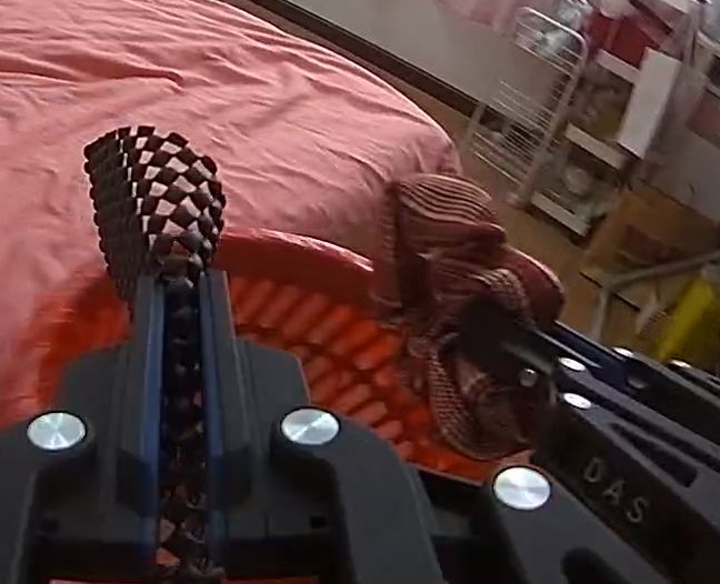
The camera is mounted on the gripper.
How much further from the lens than pixel 317,511 is pixel 678,129?
=> 167.7 centimetres
How much further from the lens than pixel 259,511 is pixel 22,20?
=> 99.7 centimetres
How much further from the lens than pixel 32,504 is pixel 287,153?
=> 92.8 centimetres
